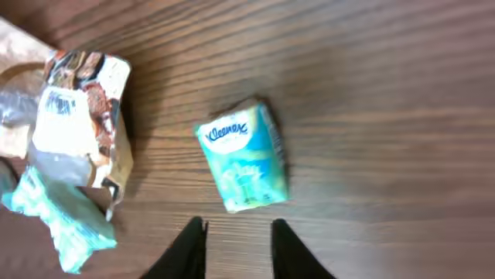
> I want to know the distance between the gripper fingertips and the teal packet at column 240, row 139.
3.3 inches
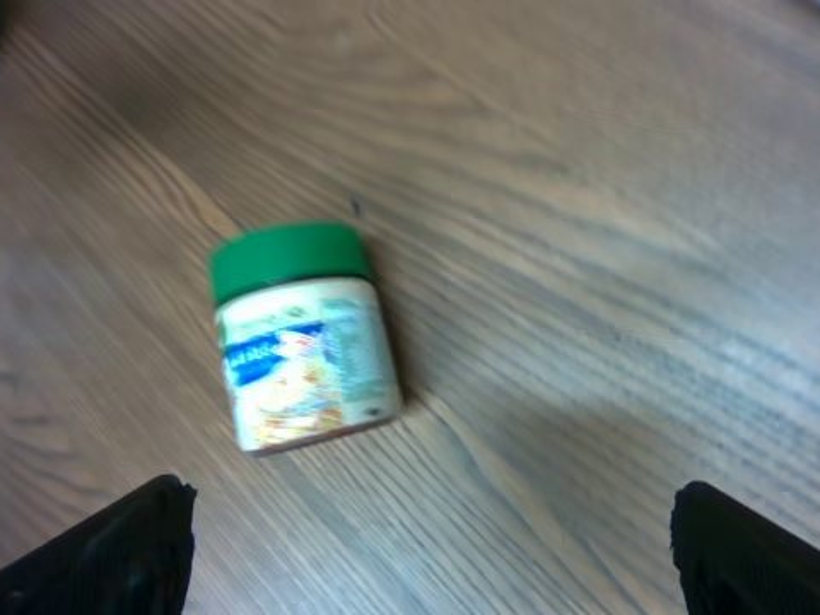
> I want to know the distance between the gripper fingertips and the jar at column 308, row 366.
4.9 inches
